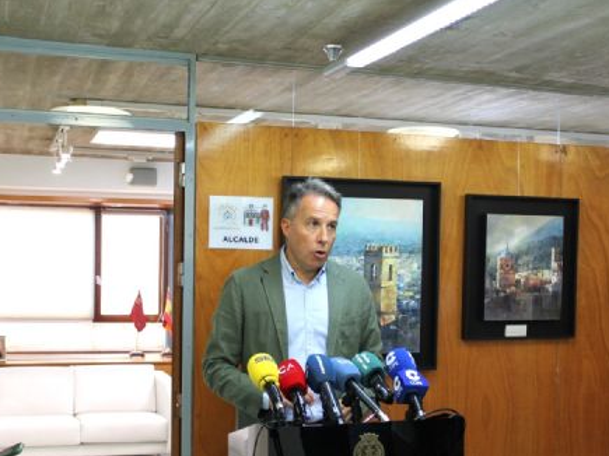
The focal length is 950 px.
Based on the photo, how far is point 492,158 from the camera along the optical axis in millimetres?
5093

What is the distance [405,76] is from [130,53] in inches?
56.7

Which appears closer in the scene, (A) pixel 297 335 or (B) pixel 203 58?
(A) pixel 297 335

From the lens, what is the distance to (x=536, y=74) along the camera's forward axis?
5038 mm

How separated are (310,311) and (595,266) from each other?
226 cm

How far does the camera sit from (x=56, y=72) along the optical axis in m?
4.97

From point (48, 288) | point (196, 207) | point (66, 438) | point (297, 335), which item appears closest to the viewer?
point (297, 335)

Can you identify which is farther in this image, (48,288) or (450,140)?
(48,288)

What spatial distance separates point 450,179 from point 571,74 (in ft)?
2.80

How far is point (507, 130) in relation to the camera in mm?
5174

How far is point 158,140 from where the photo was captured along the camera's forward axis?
8.19 m

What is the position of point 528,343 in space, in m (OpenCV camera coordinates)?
(1.22, 0.63, 5.14)

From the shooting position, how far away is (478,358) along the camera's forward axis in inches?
198

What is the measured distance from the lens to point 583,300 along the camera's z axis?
524 centimetres

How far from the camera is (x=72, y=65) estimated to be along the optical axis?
15.8ft

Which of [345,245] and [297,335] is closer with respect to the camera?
[297,335]

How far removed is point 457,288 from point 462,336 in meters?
0.25

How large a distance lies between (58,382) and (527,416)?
444 centimetres

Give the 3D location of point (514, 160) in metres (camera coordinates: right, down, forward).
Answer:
(1.14, -0.37, 5.13)

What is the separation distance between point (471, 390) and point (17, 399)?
441cm

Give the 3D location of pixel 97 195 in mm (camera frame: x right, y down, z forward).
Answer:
(-2248, -356, 10336)

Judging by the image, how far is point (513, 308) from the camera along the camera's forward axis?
511cm

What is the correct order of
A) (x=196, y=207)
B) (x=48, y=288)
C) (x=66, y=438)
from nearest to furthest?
(x=196, y=207), (x=66, y=438), (x=48, y=288)
